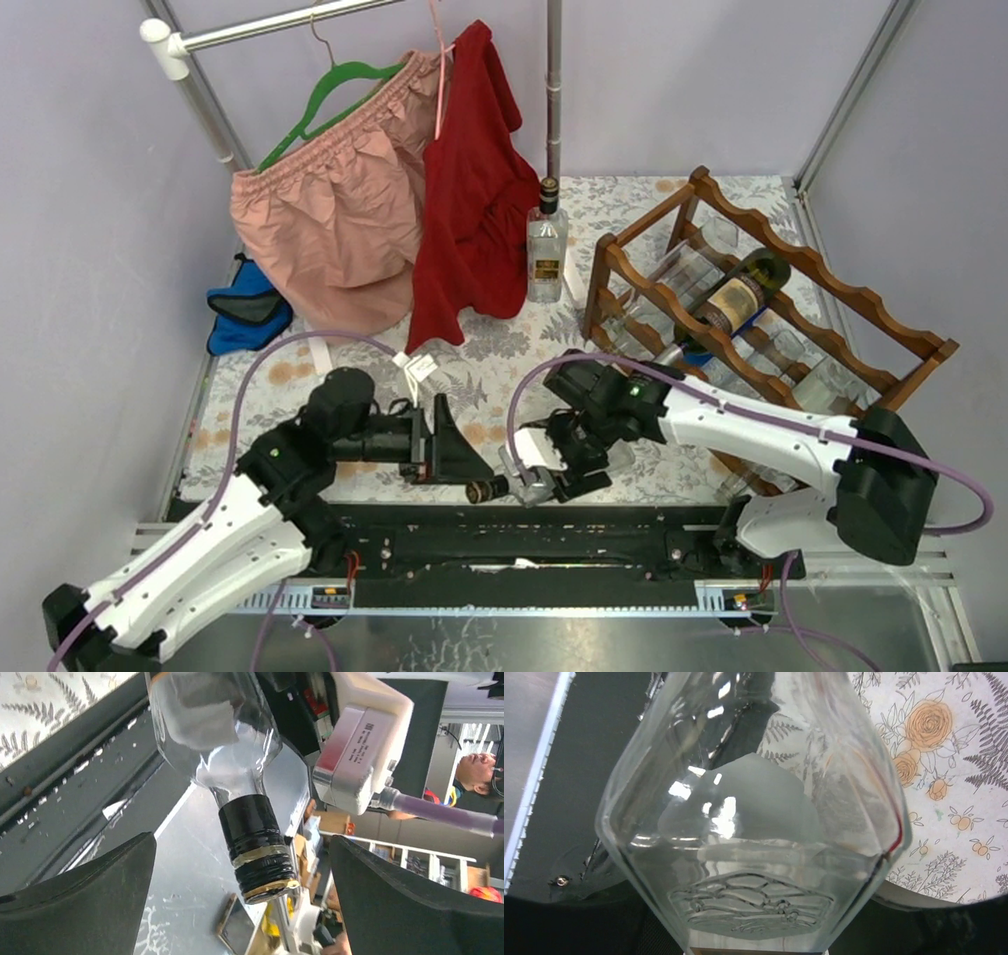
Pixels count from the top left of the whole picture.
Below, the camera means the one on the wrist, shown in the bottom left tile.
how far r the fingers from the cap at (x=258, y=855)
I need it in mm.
11 mm
